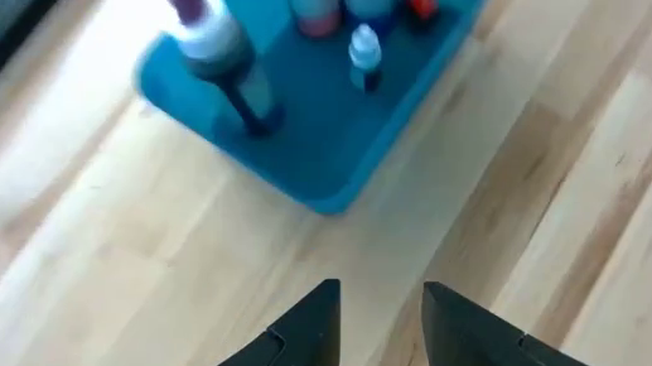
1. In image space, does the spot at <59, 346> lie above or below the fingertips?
below
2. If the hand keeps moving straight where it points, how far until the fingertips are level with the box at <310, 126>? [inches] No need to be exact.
7 in
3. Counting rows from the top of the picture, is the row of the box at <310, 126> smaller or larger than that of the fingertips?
smaller
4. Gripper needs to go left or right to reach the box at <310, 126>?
left
